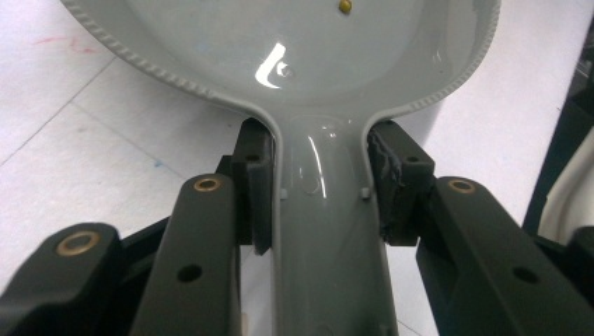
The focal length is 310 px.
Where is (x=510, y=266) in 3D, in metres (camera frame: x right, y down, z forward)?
(0.037, 0.017, 0.052)

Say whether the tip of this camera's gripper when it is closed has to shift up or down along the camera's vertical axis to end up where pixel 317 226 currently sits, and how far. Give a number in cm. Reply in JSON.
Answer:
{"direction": "down", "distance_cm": 2.0}

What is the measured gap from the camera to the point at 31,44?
0.396 ft

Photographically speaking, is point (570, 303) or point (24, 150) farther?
point (24, 150)

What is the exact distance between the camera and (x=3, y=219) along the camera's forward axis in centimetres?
10.4

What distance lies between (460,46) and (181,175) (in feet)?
0.385

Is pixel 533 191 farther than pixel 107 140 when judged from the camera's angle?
Yes

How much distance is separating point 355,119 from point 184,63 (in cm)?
6.1

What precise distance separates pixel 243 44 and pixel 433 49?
0.076m

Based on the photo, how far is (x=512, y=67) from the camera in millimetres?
173

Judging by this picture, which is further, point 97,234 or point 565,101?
point 565,101

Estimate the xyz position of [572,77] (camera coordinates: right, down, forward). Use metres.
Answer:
(0.166, -0.055, 0.182)

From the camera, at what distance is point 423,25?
0.444 ft

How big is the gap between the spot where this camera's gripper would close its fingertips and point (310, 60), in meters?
0.042

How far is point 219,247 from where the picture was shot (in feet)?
0.182

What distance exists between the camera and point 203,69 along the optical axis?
4.30 inches

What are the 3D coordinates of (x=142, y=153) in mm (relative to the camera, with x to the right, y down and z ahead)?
(-61, -6, 119)

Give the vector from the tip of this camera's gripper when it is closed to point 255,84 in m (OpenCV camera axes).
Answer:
(-0.020, -0.027, 0.007)

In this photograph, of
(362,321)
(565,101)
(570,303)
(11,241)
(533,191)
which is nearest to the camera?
(570,303)

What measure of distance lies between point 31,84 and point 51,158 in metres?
0.032

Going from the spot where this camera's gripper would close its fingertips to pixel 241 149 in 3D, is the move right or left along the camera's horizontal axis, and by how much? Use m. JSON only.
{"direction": "left", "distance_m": 0.020}

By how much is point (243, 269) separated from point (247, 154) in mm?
57

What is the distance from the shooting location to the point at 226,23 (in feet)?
0.385

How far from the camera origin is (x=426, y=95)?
98 millimetres

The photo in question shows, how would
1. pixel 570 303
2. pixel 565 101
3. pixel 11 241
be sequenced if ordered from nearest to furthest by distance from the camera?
pixel 570 303
pixel 11 241
pixel 565 101

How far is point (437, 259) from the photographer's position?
0.235 feet
